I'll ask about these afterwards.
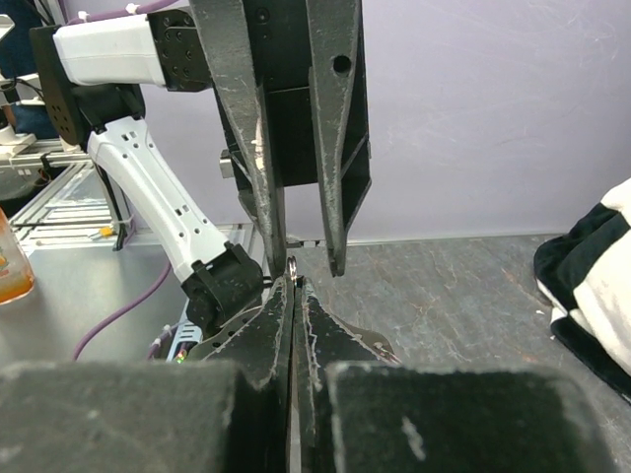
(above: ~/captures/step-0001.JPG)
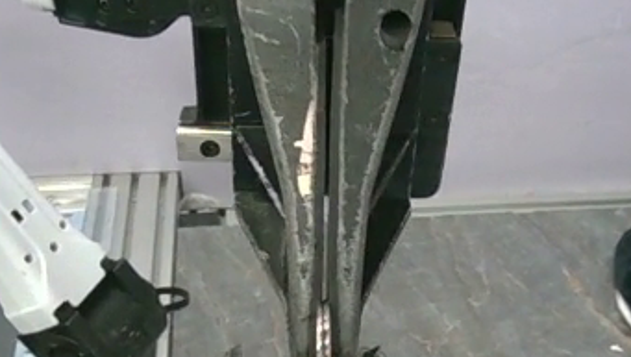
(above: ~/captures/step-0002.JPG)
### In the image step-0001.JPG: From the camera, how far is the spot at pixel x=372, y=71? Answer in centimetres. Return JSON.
{"result_cm": 68.0}

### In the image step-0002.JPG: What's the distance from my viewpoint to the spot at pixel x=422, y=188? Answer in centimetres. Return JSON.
{"result_cm": 23.5}

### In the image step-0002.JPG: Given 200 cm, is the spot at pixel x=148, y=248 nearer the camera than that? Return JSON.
{"result": true}

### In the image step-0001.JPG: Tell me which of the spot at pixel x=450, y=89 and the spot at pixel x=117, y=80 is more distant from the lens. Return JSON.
{"result": "spot at pixel x=450, y=89"}

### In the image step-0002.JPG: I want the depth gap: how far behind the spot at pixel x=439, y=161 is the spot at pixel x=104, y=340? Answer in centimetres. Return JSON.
{"result_cm": 27.2}

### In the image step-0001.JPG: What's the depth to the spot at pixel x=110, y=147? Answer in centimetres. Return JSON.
{"result_cm": 46.3}

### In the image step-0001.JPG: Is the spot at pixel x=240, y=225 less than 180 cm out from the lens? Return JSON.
{"result": true}

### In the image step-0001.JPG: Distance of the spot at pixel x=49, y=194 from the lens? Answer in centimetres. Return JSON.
{"result_cm": 98.8}

